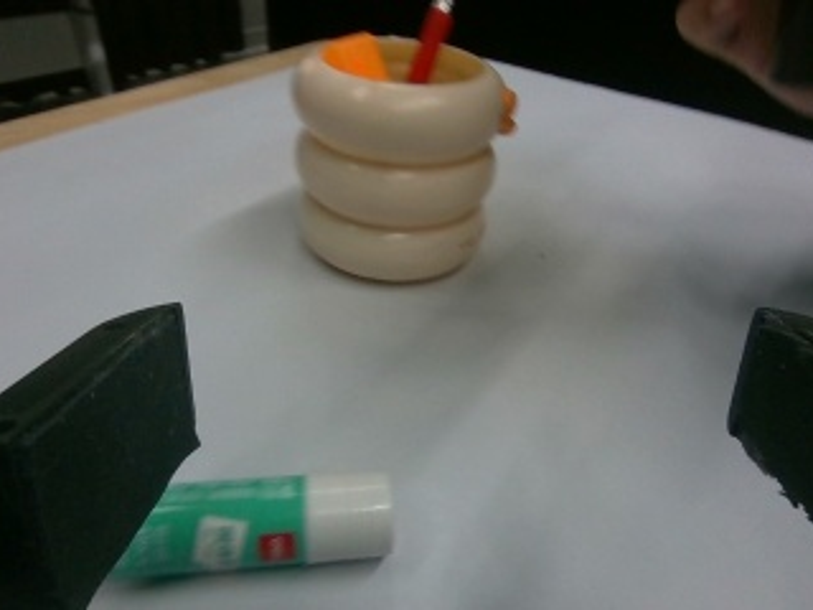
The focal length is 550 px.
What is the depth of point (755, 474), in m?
0.211
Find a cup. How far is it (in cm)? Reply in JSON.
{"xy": [395, 156], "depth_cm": 23.9}
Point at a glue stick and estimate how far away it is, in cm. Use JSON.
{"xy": [245, 524], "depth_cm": 15.4}
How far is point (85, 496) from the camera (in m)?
0.063
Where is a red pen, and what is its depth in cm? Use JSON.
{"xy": [425, 57], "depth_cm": 27.8}
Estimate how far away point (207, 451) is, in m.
0.199
